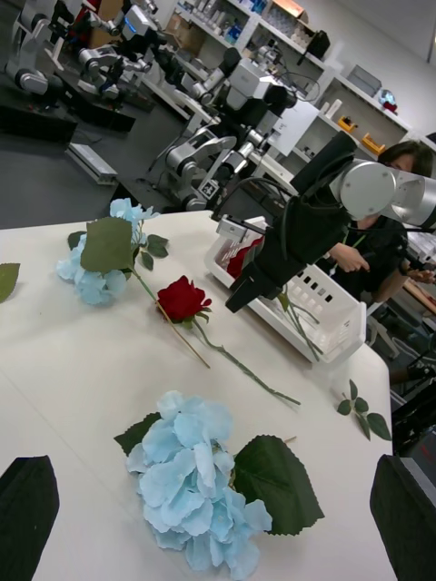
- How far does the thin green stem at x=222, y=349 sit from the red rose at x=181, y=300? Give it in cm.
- About 12 cm.
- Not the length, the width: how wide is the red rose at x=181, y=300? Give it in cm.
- About 7 cm.
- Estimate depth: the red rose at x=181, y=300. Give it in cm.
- About 57 cm.
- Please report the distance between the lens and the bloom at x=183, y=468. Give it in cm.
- About 33 cm.
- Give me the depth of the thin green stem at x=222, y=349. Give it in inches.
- About 24 in.
